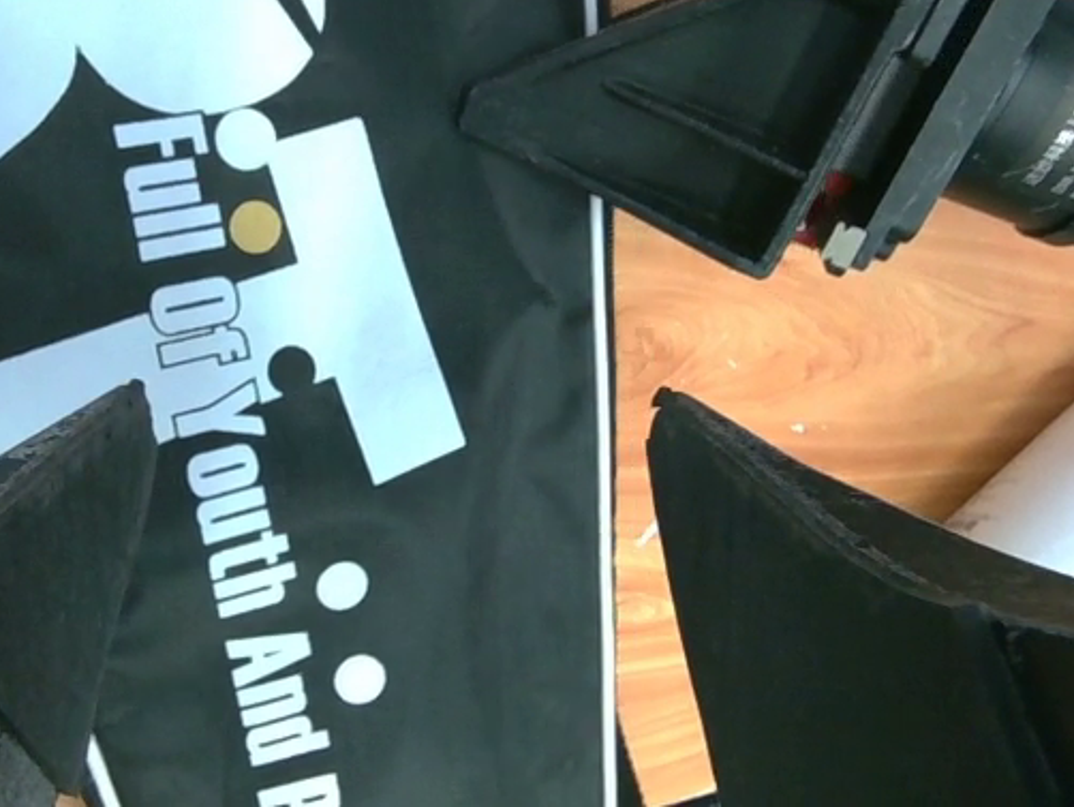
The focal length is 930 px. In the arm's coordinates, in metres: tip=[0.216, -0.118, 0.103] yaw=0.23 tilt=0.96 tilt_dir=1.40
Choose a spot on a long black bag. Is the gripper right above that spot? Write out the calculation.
Long black bag: pixel (125, 5)
Spot straight below the gripper: (257, 370)
Offset right in the picture ≈ -0.029 m
Offset up in the picture ≈ 0.077 m
Picture right, in the arm's axes = (cos(yaw), sin(yaw)) = (cos(0.23), sin(0.23)) = (0.974, 0.228)
Picture up, in the arm's axes = (-sin(yaw), cos(yaw)) = (-0.228, 0.974)
Move = offset right · picture right + offset up · picture up = -0.029 · (0.974, 0.228) + 0.077 · (-0.228, 0.974) = (-0.046, 0.068) m
Target = tip + move = (0.216, -0.118) + (-0.046, 0.068) = (0.170, -0.050) m
Distance to move = √((-0.046)² + 0.068²) = 0.082 m
Lined up (within 0.02 m)? 0.082 ≥ 0.02, so no
